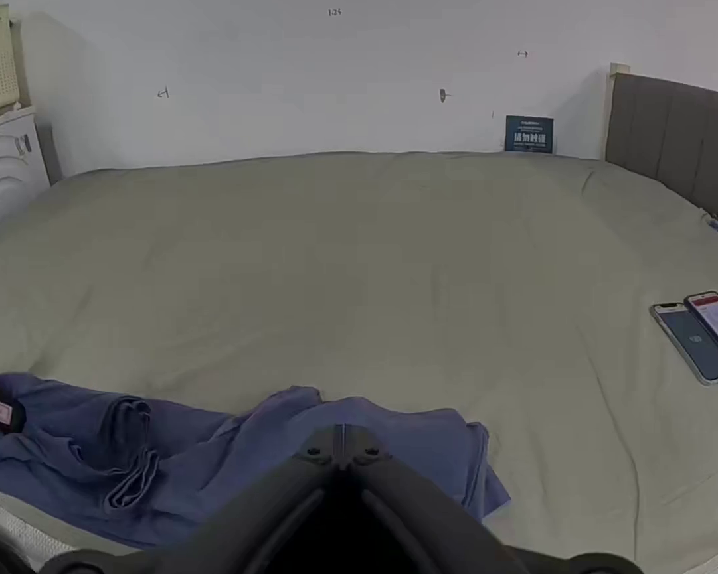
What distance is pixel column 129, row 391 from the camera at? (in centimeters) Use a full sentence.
The camera is separated from pixel column 129, row 391 by 34.2 centimeters.
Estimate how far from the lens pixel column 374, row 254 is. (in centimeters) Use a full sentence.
The camera is separated from pixel column 374, row 254 by 56.6 centimeters.
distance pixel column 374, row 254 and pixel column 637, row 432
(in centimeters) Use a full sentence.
The Euclidean distance from pixel column 374, row 254 to pixel column 637, row 432 measures 42.0 centimeters.
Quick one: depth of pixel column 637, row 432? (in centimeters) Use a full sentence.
Pixel column 637, row 432 has a depth from the camera of 27.9 centimeters.
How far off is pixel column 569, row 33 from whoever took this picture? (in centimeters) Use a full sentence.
Measured from the camera, pixel column 569, row 33 is 93.3 centimeters away.
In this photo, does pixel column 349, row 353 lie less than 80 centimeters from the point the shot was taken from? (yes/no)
yes
